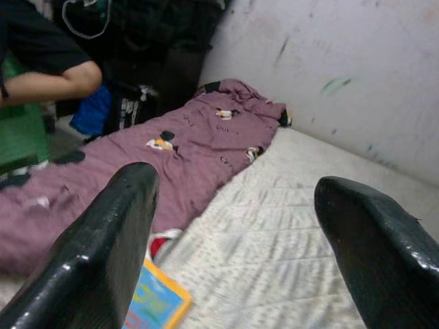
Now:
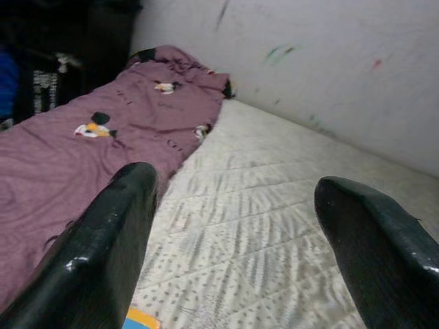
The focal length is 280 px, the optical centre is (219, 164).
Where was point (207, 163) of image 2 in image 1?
[254, 180]
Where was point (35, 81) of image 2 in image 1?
[122, 107]
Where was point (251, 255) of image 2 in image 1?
[284, 262]
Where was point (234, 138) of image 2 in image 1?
[284, 161]
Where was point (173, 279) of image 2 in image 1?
[209, 268]
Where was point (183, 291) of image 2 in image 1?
[216, 279]
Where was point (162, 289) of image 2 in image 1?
[198, 274]
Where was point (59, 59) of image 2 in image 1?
[141, 90]
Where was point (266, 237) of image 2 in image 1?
[302, 250]
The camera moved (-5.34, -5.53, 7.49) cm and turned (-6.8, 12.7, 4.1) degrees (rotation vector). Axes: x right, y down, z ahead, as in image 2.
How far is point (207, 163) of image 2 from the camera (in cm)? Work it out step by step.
In image 1: (254, 180)
Lens distortion: small
Corrected for the turn = (254, 180) rotated by (6.8, -12.7, -4.1) degrees = (192, 146)
Parallax in y = 146 - 163 = -17 px
Pixels from centre = 146 - 164 = -18 px
Depth = (focal length × move down - pixels from centre × move ahead) / parallax = (280 × (-5.53) - (-18) × 7.49) / (-17) = (-1548.4 - (-134.82)) / (-17) = -1413.58 / (-17) = 83.2 cm
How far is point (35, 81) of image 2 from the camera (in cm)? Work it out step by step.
In image 1: (122, 107)
Lens distortion: small
Corrected for the turn = (122, 107) rotated by (6.8, -12.7, -4.1) degrees = (35, 73)
Parallax in y = 73 - 81 = -8 px, too small to triangulate
Estimated depth ≈ 113.8 cm
